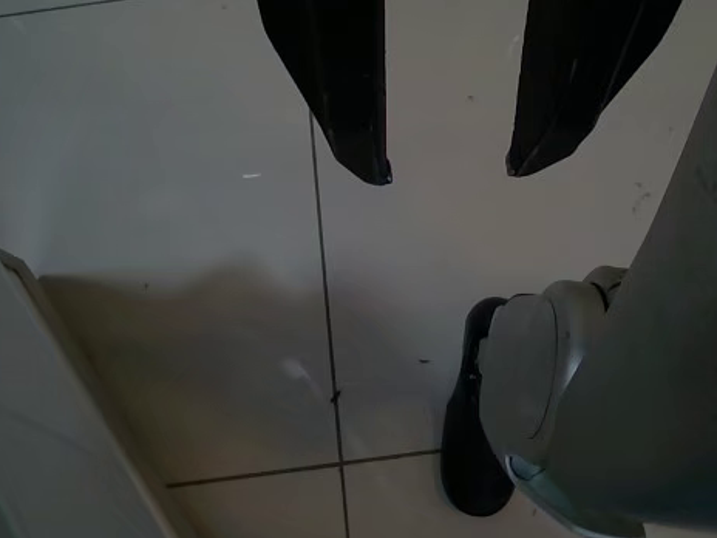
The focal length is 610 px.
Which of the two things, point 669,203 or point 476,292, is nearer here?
point 669,203

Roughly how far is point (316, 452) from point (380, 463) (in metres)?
0.062

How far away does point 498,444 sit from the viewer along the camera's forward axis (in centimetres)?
30.3

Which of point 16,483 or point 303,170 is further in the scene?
point 303,170

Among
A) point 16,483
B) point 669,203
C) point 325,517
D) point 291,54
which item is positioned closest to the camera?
point 291,54

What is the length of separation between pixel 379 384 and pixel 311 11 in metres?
0.544

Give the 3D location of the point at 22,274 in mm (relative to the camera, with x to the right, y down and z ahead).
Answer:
(-302, 5, 568)

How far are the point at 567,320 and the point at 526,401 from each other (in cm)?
5.2

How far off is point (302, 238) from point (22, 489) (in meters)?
0.453

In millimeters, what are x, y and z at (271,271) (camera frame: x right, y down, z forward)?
(-88, 2, 628)

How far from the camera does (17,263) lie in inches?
22.64

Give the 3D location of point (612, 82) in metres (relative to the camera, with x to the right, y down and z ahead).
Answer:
(0.036, -0.026, 0.082)

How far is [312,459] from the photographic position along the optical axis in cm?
58.8

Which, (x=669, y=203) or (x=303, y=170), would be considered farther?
(x=303, y=170)

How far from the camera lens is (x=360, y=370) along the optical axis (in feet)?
1.968

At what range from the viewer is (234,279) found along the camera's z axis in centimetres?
62.9

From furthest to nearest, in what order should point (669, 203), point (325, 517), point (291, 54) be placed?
1. point (325, 517)
2. point (669, 203)
3. point (291, 54)

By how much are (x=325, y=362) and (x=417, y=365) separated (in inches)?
3.54

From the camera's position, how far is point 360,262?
628 mm

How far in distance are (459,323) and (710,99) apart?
0.503m

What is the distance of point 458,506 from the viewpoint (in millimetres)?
557

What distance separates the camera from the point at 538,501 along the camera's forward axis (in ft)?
0.838

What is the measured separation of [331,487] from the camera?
0.586m
